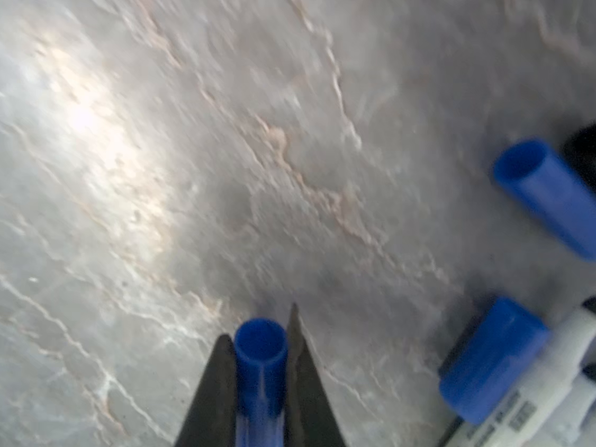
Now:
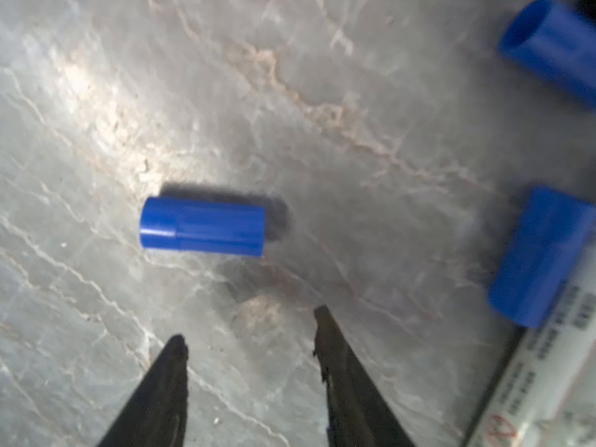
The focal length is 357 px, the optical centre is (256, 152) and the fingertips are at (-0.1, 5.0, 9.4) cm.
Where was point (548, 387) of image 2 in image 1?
out of view
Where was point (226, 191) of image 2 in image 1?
[214, 254]
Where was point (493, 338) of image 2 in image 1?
[436, 419]
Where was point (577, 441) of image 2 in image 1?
out of view
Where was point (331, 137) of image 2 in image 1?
[326, 221]
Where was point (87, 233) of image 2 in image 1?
[60, 271]
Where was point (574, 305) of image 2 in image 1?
[513, 409]
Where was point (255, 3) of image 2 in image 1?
[276, 83]
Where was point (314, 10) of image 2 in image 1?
[332, 101]
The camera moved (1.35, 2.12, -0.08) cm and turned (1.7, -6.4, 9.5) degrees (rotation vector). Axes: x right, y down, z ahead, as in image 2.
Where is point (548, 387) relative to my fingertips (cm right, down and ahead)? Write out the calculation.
Same point in image 1: out of view, so can't triangulate
Depth by eye ≈ 9.7 cm
Right of the camera ≈ 7.9 cm
Down from the camera ≈ 6.0 cm
From the fingertips = (right, down, depth) - fingertips = (7.9, 6.0, 9.7) - (-0.1, 5.0, 9.4) = (8.0, 1.0, 0.3) cm
Is that point where the fingertips would close? no
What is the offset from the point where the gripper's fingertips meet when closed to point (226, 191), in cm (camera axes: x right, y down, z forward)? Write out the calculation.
Same point in image 1: (214, 254)
Lens distortion: small
Corrected for the turn = (214, 254) rotated by (-1.7, 6.4, -9.5) degrees = (272, 267)
Disparity in y = 267 - 191 = 76 px
Pixels from centre = 267 - 152 = 115 px
Depth = (focal length * move down - pixels from centre * move ahead) / disparity = (357 * 2.12 - 115 * (-0.08)) / 76 = (756.84 - (-9.2)) / 76 = 766.04 / 76 = 10.1 cm
Right of the camera = (x - centre x) * depth / focal length = (226 - 256) * 10.1 / 357 = -0.8 cm
Down from the camera = (y - centre y) * depth / focal length = (191 - 152) * 10.1 / 357 = 1.1 cm
From the fingertips = (right, down, depth) - fingertips = (-0.8, 1.1, 10.1) - (-0.1, 5.0, 9.4) = (-0.7, -3.9, 0.7) cm
Is that point where the fingertips would close? no
